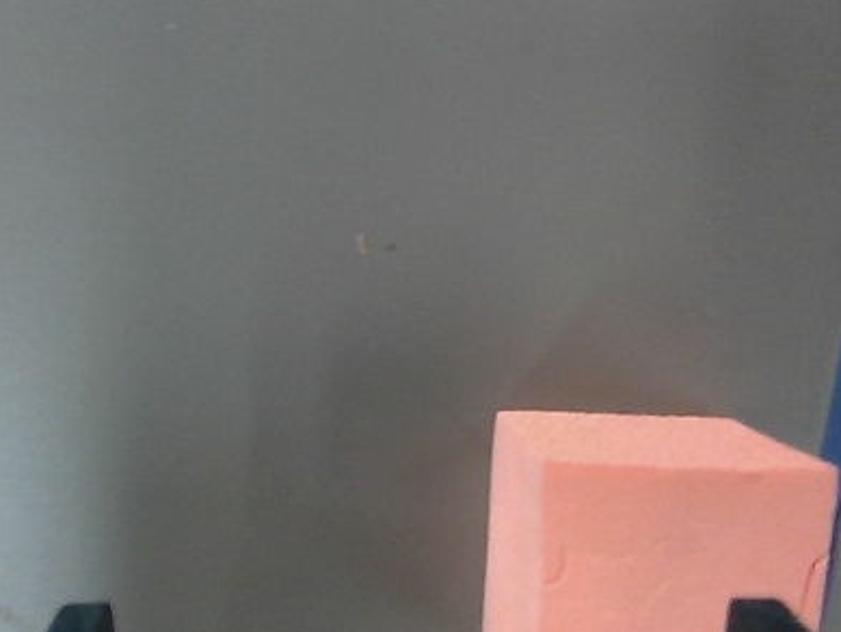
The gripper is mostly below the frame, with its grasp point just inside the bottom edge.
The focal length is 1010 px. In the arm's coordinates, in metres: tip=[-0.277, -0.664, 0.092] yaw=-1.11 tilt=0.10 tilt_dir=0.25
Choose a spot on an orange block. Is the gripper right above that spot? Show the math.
Orange block: at (632, 520)
Where the gripper would land: (389, 487)
Error right in the image ≈ 0.046 m
Error up in the image ≈ 0.006 m, after correcting for the viewing angle (in raw pixels, the point is below the landing spot)
Image right, in the arm's axes = (cos(yaw), sin(yaw)) = (cos(-1.11), sin(-1.11)) = (0.445, -0.896)
Image up, in the arm's axes = (-sin(yaw), cos(yaw)) = (0.896, 0.445)
Move = error right · image right + error up · image up = 0.046 · (0.445, -0.896) + 0.006 · (0.896, 0.445) = (0.026, -0.039) m
Goal = tip + move = (-0.277, -0.664) + (0.026, -0.039) = (-0.251, -0.703) m
Length of the move = √(0.026² + (-0.039)²) = 0.047 m
Lined up (within 0.02 m)? 0.047 ≥ 0.02, so no
